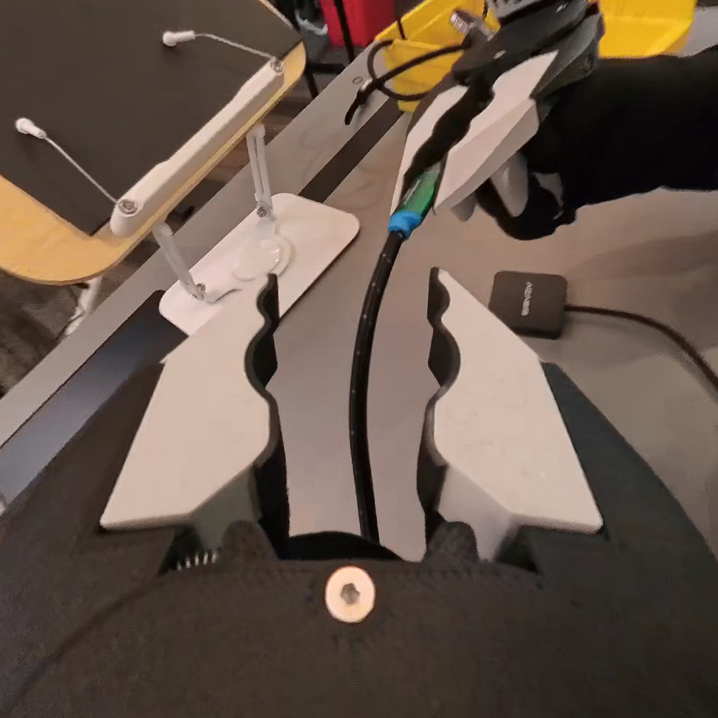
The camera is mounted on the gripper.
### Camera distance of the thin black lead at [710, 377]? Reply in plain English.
Its depth is about 0.290 metres.

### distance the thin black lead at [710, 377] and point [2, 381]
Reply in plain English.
That's roughly 2.033 metres.

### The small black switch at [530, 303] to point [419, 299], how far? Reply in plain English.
Close to 0.100 metres.

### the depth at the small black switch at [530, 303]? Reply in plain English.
It's about 0.344 metres away.

